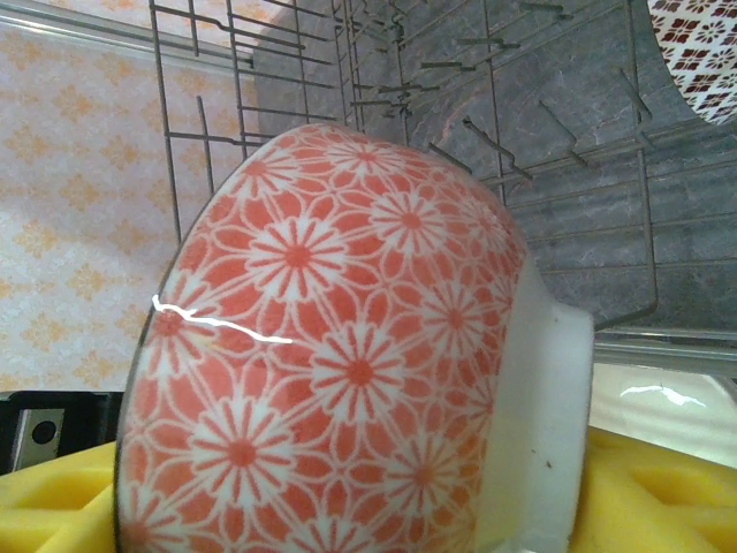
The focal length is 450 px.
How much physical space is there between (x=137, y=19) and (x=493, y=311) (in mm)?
873

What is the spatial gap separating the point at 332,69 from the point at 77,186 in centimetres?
45.0

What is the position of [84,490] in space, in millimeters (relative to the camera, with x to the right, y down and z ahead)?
(-46, 35, 71)

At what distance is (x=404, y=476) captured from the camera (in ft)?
0.199

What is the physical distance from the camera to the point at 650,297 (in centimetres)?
31.9

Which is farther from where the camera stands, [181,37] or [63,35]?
[181,37]

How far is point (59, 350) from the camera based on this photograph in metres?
0.692

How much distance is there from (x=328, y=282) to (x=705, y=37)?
202 mm

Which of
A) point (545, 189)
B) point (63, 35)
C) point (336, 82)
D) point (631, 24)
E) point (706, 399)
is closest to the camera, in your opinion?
point (706, 399)

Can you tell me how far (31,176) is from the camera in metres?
0.677

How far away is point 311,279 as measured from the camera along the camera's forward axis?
0.211 feet

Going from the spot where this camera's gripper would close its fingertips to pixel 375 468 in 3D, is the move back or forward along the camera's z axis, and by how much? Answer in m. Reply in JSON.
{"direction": "back", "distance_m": 0.034}

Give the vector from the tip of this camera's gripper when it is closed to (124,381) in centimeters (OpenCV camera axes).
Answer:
(-41.5, 14.7, 65.3)

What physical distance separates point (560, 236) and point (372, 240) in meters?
0.338

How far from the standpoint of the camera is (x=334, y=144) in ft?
0.263

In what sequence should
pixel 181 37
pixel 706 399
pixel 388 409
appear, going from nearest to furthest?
pixel 388 409
pixel 706 399
pixel 181 37

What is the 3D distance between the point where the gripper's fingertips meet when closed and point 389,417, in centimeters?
3.6

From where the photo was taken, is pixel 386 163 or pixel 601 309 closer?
pixel 386 163

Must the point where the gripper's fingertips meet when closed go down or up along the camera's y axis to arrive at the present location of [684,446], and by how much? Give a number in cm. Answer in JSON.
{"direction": "down", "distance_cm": 8.2}

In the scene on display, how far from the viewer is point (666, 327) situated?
31.2 cm

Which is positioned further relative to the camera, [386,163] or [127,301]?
[127,301]

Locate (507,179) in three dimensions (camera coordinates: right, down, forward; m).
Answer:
(0.119, -0.083, 0.398)

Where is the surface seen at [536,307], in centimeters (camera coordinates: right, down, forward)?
(2.6, 0.5, 7.1)

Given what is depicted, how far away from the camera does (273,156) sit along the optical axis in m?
0.076

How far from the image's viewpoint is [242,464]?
0.058 m

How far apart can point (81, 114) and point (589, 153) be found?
0.753m
